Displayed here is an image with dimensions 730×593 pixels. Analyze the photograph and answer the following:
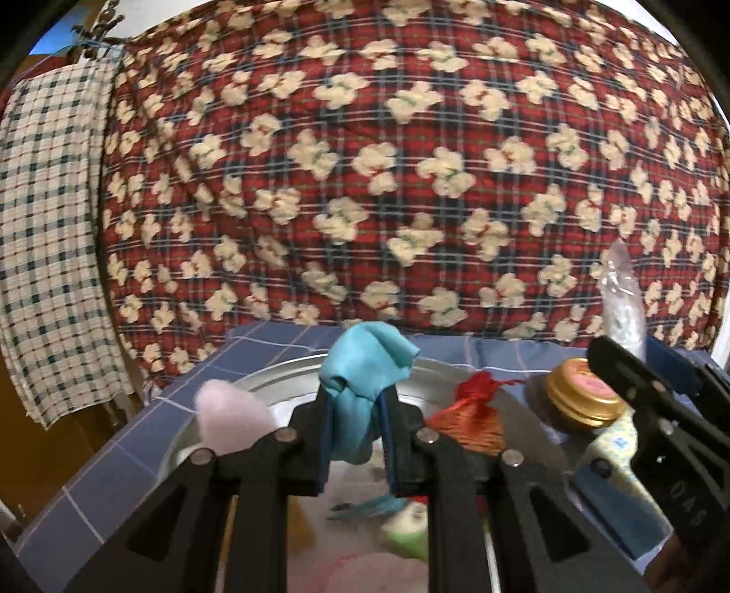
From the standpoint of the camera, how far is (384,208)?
368mm

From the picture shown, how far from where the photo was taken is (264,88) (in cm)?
32.1

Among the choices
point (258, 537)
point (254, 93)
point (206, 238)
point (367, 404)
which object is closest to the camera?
point (258, 537)

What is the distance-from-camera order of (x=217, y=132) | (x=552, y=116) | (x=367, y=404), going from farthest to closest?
(x=217, y=132) > (x=552, y=116) > (x=367, y=404)

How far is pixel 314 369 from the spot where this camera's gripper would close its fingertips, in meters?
0.148

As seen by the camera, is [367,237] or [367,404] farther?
[367,237]

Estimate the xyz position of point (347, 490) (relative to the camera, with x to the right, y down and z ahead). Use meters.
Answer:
(-0.006, 0.117, 0.158)

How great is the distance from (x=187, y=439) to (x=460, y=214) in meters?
0.393

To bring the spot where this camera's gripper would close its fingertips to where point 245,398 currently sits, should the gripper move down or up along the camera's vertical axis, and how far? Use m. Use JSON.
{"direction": "down", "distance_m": 0.025}

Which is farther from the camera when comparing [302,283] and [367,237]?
[302,283]

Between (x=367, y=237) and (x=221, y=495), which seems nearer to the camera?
(x=221, y=495)

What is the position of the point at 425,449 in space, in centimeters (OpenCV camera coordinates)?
(1.9, 3.8, 7.0)

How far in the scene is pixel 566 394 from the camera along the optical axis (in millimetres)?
223

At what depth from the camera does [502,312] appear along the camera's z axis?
0.399 m

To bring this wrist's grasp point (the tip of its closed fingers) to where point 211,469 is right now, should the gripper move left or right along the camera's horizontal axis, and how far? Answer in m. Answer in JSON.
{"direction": "left", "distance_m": 0.038}

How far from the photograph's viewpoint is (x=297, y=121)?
0.338 m

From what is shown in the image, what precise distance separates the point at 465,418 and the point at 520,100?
1.392 ft

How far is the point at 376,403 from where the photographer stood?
0.342 ft

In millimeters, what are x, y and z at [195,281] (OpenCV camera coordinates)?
(-341, -66, 516)

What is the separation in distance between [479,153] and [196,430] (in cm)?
43.7

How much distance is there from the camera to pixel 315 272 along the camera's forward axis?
0.437 m

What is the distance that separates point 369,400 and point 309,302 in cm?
39.2

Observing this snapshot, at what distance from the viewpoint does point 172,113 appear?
1.161 feet

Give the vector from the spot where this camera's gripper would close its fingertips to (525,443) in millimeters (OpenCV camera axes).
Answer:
(122, 60, 28)

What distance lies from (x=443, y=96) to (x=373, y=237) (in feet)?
0.781

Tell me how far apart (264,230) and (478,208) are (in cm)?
32.4

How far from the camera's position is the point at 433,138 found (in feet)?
1.035
